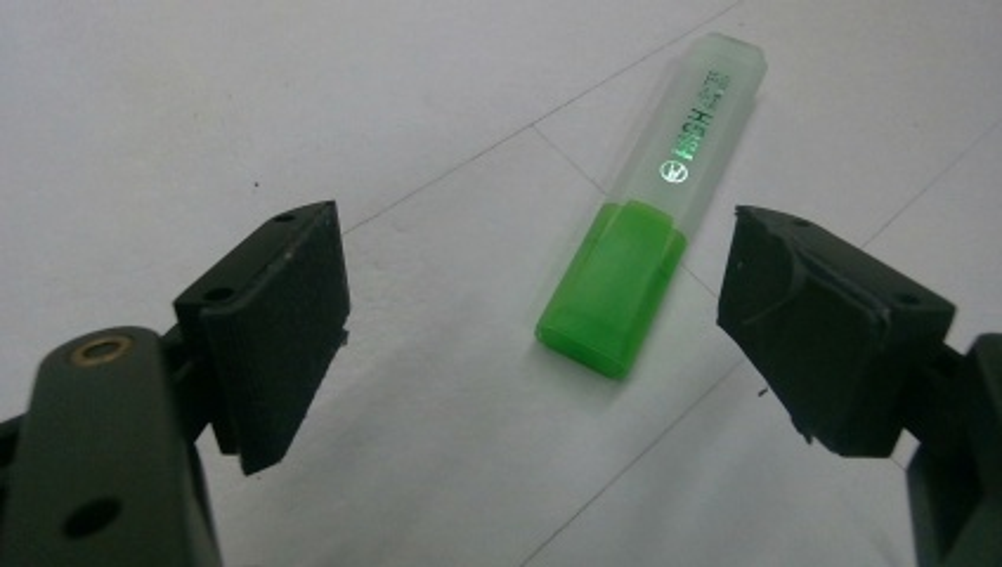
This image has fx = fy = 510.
> Could you tell me the width of the green highlighter?
1.0 inches
